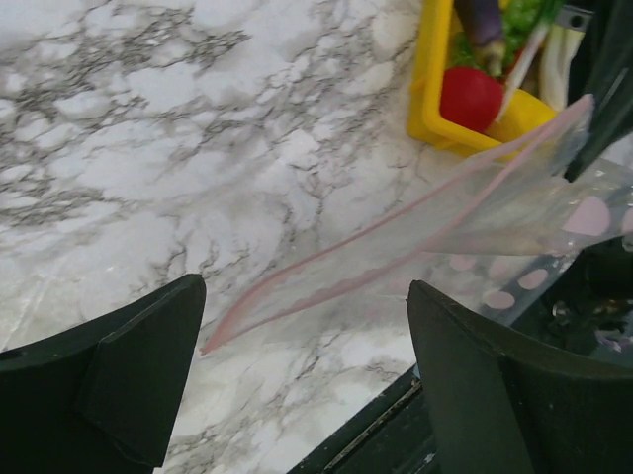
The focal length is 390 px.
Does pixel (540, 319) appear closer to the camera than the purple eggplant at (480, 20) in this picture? No.
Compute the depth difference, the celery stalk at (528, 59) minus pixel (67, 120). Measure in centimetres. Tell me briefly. Looks like 12.0 centimeters.
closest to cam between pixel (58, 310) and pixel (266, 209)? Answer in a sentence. Pixel (58, 310) is closest.
